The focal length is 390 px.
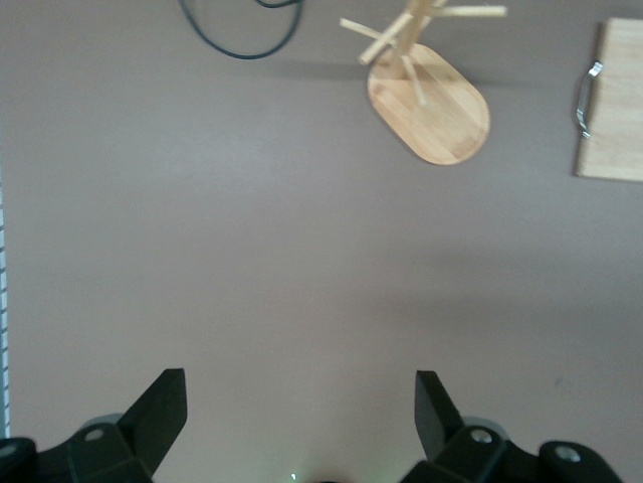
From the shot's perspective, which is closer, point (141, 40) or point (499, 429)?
point (141, 40)

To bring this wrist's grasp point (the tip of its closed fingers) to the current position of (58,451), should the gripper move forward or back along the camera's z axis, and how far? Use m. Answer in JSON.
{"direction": "back", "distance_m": 0.059}

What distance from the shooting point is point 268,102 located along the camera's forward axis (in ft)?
2.16

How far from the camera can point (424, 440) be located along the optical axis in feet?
0.43

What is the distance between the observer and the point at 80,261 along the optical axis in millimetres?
716

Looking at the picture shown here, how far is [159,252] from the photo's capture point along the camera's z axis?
70.4cm

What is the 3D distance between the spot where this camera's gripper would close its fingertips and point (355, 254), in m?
0.52

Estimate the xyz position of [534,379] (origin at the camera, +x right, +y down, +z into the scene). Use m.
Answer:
(0.376, 0.239, 0.691)

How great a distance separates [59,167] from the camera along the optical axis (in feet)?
2.28

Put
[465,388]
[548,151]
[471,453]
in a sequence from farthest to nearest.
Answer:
[465,388] → [548,151] → [471,453]

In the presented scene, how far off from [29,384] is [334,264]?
0.64 metres

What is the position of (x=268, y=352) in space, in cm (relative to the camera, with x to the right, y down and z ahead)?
(-10.3, 19.6, 71.5)

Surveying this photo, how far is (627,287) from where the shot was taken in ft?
2.17

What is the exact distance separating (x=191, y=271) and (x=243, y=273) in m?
0.10

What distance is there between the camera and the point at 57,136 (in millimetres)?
689

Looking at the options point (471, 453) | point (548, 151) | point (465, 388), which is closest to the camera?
point (471, 453)

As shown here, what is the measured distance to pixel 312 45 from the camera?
0.64 metres

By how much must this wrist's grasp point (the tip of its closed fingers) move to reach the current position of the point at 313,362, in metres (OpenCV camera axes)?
(-0.009, 0.151, 0.548)

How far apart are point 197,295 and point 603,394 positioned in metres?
0.75

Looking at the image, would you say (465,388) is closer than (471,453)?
No

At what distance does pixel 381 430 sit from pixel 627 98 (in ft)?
2.27

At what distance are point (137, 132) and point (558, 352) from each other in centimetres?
83.6

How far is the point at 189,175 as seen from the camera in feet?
2.24

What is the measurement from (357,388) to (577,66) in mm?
656

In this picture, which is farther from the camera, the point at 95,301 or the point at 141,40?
the point at 95,301

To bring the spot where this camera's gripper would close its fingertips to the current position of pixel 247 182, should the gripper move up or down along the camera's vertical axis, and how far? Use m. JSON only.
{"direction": "up", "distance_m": 0.172}

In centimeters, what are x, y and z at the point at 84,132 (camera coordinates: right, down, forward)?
(-42.5, -20.1, 68.5)
